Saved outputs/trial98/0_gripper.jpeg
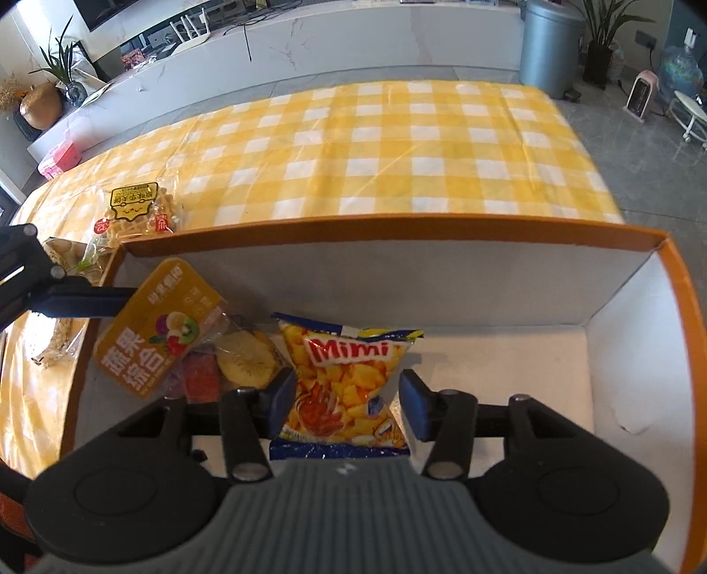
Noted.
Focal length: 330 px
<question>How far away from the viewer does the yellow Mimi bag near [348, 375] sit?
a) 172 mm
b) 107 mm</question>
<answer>a</answer>
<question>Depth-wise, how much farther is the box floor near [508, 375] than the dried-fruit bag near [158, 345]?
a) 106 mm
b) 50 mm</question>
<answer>b</answer>
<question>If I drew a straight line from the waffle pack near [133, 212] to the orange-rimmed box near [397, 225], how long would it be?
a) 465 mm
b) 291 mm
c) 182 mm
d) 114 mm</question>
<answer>b</answer>
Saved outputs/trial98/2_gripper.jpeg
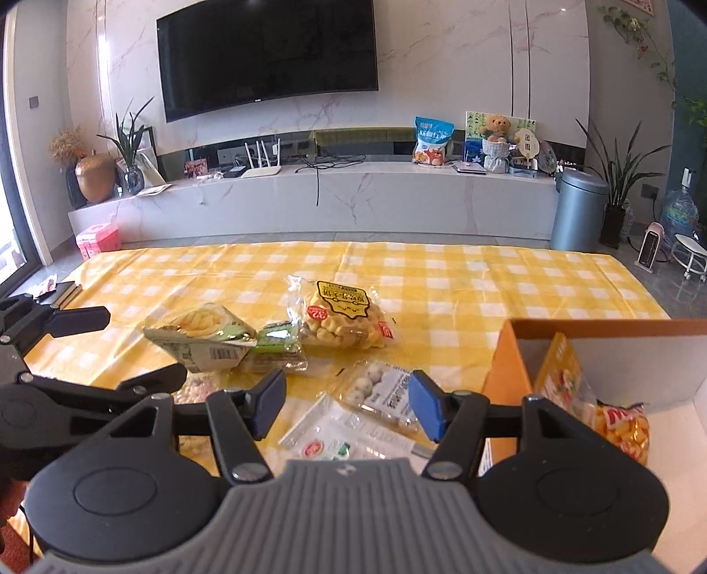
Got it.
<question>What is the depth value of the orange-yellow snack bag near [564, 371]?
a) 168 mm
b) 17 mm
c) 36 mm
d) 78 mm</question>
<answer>a</answer>
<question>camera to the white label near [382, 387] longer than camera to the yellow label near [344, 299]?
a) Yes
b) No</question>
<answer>b</answer>
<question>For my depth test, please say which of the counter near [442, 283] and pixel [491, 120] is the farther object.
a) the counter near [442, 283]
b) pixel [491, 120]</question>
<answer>b</answer>
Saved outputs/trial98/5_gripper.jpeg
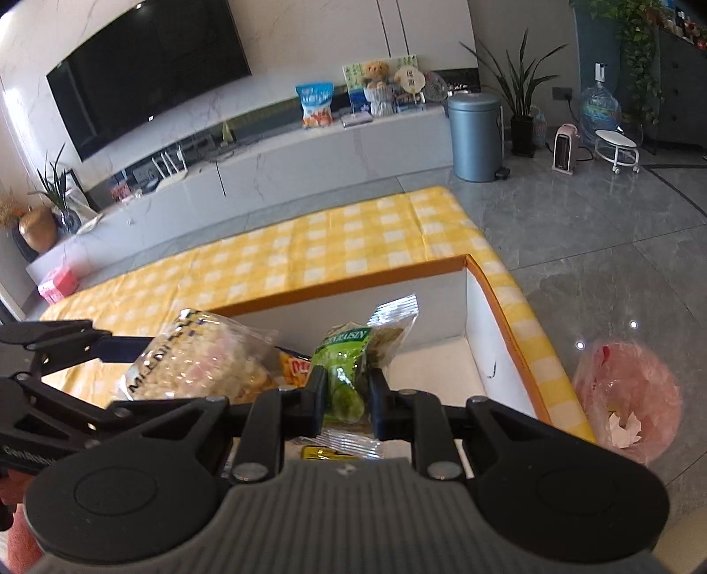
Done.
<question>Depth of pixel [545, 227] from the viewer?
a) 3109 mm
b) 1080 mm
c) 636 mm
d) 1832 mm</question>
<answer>b</answer>
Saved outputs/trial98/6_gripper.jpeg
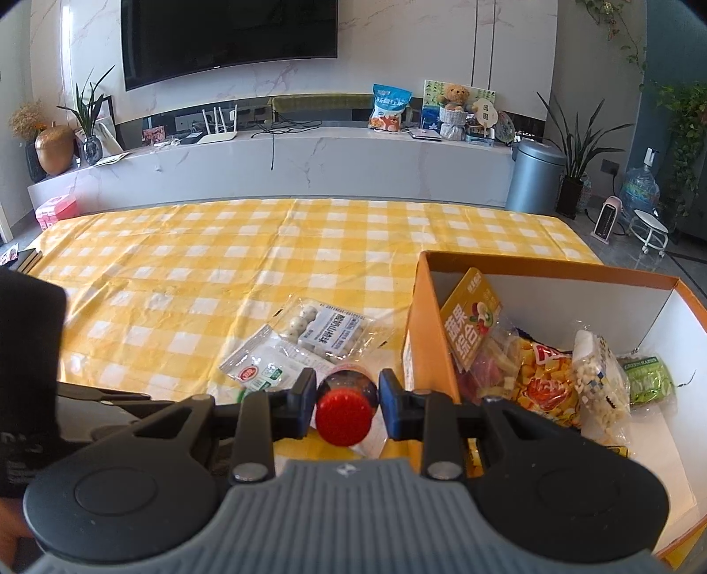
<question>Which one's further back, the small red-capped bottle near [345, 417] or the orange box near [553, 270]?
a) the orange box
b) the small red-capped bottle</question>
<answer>a</answer>
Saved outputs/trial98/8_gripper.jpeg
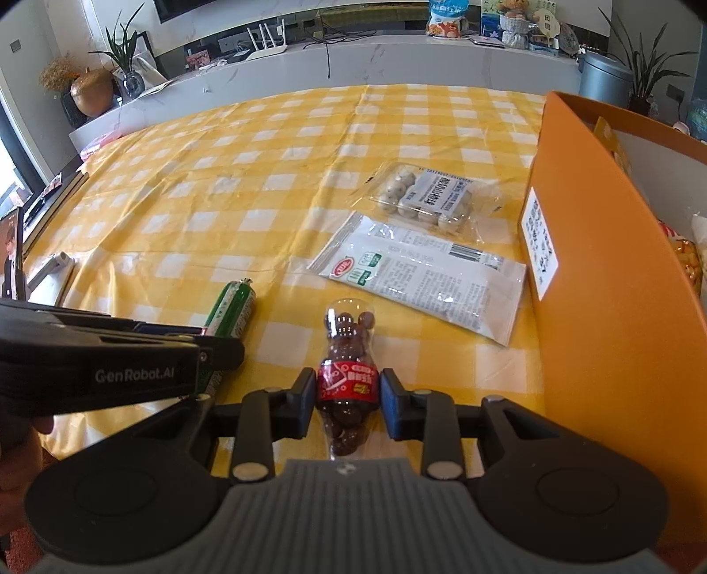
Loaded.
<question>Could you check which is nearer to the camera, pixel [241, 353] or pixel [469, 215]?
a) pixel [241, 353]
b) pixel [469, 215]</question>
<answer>a</answer>
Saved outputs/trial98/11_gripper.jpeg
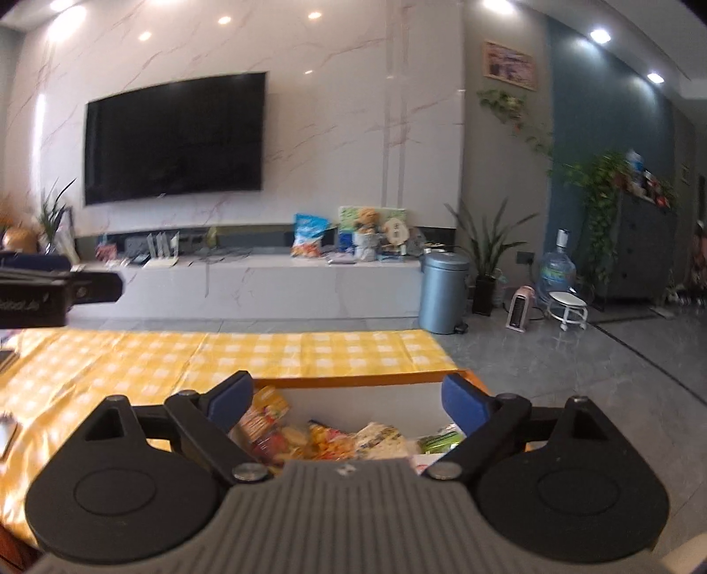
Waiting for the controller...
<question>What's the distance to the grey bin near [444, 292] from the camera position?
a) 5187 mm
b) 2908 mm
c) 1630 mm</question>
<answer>c</answer>
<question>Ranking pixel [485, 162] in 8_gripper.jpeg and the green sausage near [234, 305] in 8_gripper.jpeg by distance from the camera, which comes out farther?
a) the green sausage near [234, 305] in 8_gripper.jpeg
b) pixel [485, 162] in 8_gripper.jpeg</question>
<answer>b</answer>
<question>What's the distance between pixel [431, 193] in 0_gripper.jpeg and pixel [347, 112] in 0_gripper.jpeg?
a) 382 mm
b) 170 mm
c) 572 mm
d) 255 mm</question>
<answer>b</answer>
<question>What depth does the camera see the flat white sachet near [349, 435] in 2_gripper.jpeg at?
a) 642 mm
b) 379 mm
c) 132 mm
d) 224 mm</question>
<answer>d</answer>
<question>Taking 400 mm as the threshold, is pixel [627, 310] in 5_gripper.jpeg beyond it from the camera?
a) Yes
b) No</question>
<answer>a</answer>
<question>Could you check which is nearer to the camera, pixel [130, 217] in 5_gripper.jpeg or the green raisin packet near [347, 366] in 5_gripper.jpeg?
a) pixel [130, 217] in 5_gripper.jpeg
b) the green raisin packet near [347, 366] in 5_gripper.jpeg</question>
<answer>b</answer>
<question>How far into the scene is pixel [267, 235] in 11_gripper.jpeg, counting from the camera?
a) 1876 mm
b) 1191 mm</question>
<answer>a</answer>
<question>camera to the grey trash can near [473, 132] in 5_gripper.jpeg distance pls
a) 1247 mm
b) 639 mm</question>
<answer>a</answer>
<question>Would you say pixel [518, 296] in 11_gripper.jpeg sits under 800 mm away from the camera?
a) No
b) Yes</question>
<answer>a</answer>
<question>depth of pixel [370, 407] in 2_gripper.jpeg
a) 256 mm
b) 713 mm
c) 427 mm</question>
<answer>a</answer>
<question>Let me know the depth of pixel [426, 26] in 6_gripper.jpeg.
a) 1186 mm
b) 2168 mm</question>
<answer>a</answer>
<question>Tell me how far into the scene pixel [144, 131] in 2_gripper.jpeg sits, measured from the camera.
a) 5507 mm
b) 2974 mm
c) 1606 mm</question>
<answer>c</answer>
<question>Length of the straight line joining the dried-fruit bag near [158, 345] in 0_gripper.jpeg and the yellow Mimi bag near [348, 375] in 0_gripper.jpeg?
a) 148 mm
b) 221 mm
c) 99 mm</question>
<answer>c</answer>
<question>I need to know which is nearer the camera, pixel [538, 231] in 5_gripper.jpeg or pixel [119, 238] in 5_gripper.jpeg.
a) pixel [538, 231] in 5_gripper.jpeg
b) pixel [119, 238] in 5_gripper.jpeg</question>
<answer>a</answer>
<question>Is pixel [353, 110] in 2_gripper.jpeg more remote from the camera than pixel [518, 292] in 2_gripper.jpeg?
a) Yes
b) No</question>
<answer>a</answer>
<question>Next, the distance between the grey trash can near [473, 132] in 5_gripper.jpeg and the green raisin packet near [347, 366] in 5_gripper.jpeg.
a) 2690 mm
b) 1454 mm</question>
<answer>b</answer>
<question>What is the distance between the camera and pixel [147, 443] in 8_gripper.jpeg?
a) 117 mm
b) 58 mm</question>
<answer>b</answer>
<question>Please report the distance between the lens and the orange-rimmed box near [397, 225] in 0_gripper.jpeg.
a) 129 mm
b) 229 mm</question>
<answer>a</answer>
